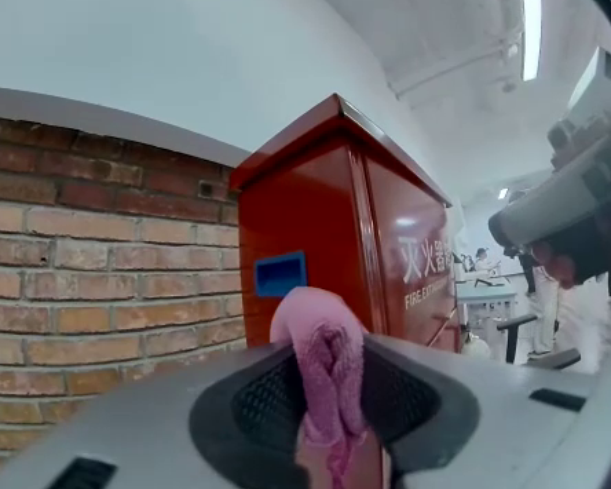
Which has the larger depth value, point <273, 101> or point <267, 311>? Of the pair point <273, 101> and point <267, 311>, the one farther out is point <273, 101>.
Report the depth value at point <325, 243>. The range from the camera to point <325, 243> is 14.8 cm.
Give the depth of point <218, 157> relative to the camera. Point <218, 157> lies at roughly 45.1 cm from the camera.
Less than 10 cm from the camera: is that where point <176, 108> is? no
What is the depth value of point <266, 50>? From the look of it, point <266, 50> is 49.6 cm from the camera.
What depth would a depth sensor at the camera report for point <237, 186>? Relative to the camera, point <237, 186> sits at a depth of 25.1 cm.
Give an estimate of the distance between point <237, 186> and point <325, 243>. The vector from point <237, 186> to point <325, 243> has a length of 16.0 cm.
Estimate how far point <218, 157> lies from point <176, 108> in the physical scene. The segment joining point <176, 108> and point <218, 157> has a length of 14.7 cm.
